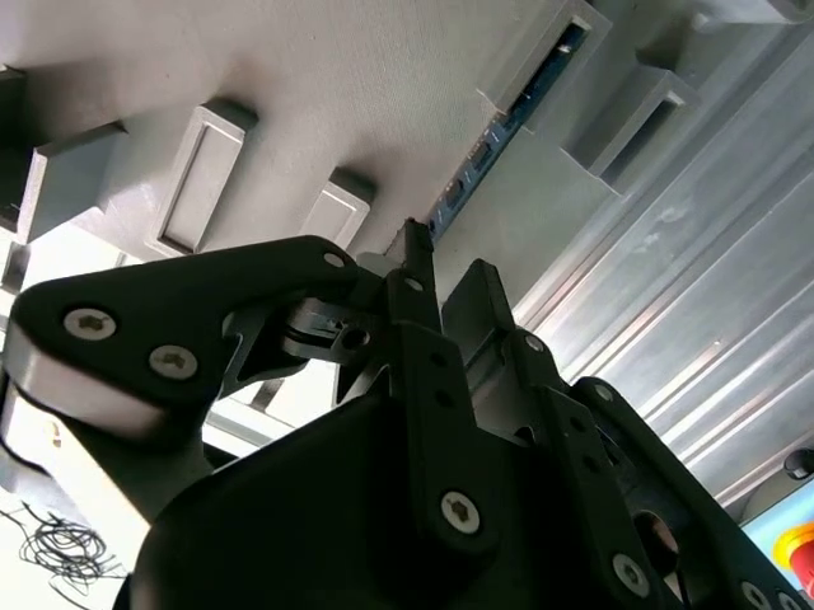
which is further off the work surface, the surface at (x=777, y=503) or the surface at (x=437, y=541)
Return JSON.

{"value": "surface at (x=437, y=541)"}

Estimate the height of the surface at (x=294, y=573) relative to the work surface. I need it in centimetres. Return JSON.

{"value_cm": 14.8}

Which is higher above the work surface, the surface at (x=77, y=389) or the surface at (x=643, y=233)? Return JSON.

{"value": "surface at (x=77, y=389)"}

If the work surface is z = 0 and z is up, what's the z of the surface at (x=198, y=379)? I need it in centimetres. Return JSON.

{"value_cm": 12.5}

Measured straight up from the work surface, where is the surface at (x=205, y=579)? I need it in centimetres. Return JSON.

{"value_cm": 15.1}

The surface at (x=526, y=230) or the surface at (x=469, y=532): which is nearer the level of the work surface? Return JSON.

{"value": "surface at (x=526, y=230)"}

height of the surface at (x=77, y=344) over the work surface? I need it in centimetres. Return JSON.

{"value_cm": 12.6}

